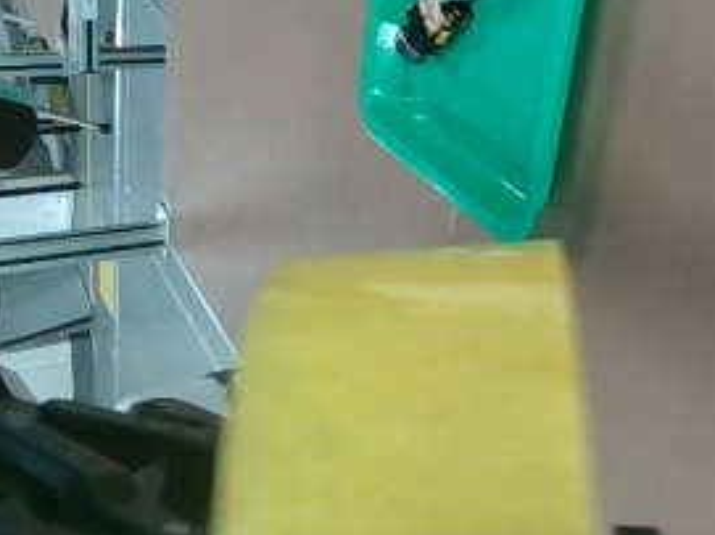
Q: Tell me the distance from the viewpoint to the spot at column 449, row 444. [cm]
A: 13.2 centimeters
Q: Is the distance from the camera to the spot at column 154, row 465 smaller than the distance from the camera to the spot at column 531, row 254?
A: no
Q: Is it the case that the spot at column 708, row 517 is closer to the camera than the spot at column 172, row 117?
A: yes
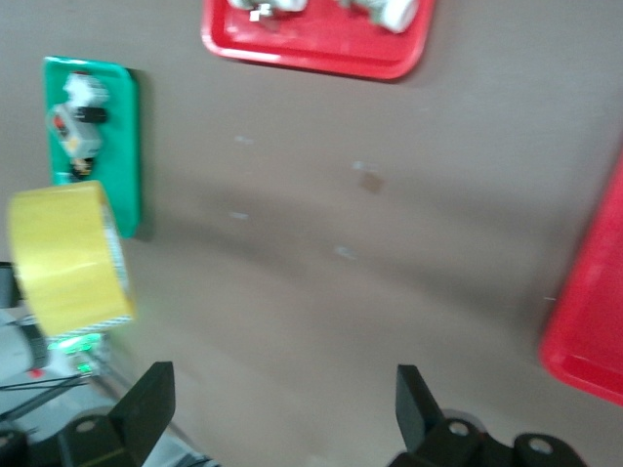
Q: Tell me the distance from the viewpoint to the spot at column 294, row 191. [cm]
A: 59.0 centimeters
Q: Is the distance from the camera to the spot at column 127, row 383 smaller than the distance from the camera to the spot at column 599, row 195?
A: no
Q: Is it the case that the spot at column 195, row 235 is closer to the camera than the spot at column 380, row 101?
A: no
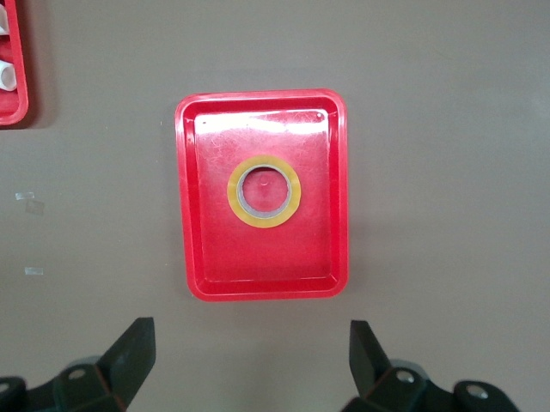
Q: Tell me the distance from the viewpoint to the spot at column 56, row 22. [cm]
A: 52.1 centimeters
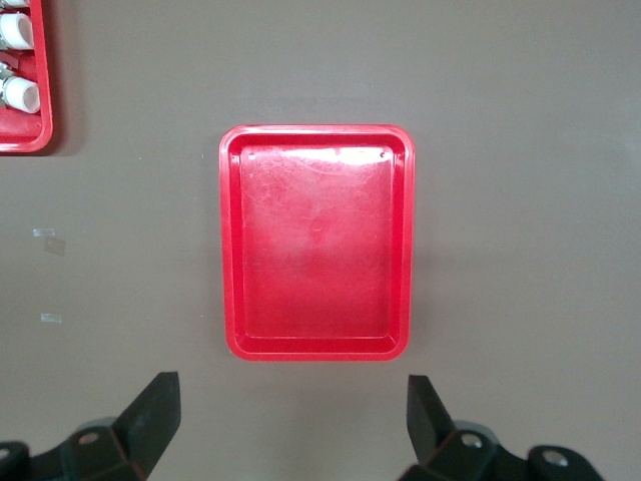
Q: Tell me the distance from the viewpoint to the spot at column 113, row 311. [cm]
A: 58.5 centimeters
